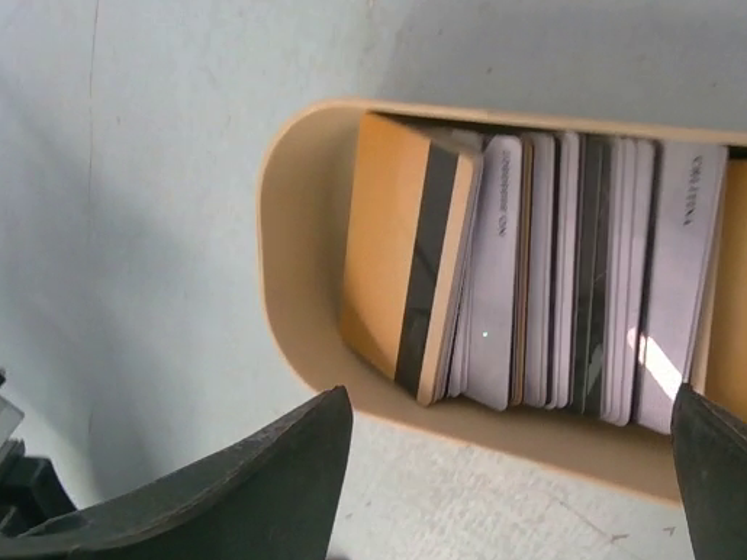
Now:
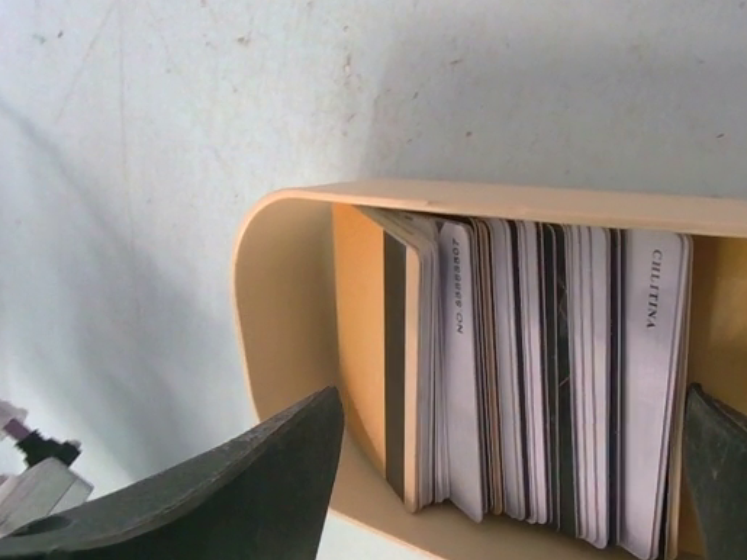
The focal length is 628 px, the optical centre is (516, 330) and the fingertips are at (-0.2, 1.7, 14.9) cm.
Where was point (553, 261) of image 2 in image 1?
[596, 170]
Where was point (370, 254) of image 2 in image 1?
[407, 165]
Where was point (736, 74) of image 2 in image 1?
[731, 36]
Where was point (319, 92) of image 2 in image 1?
[339, 21]
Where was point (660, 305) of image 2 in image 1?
[698, 204]
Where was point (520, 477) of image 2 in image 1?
[544, 366]
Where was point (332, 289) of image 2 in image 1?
[346, 205]
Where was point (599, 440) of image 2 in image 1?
[630, 327]
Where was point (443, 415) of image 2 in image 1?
[468, 314]
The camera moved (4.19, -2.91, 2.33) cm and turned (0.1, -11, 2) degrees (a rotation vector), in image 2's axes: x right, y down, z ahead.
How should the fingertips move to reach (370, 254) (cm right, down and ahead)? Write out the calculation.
In image 1: (407, 165)
Lens distortion: small
Without the rotation = (407, 165) rotated by (-0.1, 11, -2) degrees = (523, 170)
Disparity in x = 523 - 370 = 153 px
Pixels from centre = 523 - 516 = 7 px
Depth = (focal length * move right - pixels from centre * move ahead) / disparity = (628 * 4.19 - 7 * 2.33) / 153 = (2631.32 - 16.31) / 153 = 2615.01 / 153 = 17.1 cm
Right of the camera = (x - centre x) * depth / focal length = (370 - 516) * 17.1 / 628 = -4.0 cm
Down from the camera = (y - centre y) * depth / focal length = (254 - 330) * 17.1 / 628 = -2.1 cm
From the fingertips = (right, down, depth) - fingertips = (-4.0, -2.1, 17.1) - (-0.2, 1.7, 14.9) = (-3.8, -3.8, 2.2) cm
Would the fingertips close on that exact spot? no
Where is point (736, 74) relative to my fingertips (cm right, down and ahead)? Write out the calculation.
In image 1: (731, 36)
Lens distortion: small
Without the rotation = (731, 36) rotated by (-0.1, 11, -2) degrees = (865, 1)
Disparity in x = 865 - 736 = 129 px
Pixels from centre = 865 - 516 = 349 px
Depth = (focal length * move right - pixels from centre * move ahead) / disparity = (628 * 4.19 - 349 * 2.33) / 129 = (2631.32 - 813.17) / 129 = 1818.15 / 129 = 14.1 cm
Right of the camera = (x - centre x) * depth / focal length = (736 - 516) * 14.1 / 628 = 4.9 cm
Down from the camera = (y - centre y) * depth / focal length = (74 - 330) * 14.1 / 628 = -5.7 cm
From the fingertips = (right, down, depth) - fingertips = (4.9, -5.7, 14.1) - (-0.2, 1.7, 14.9) = (5.1, -7.4, -0.8) cm
Would the fingertips close on that exact spot? no
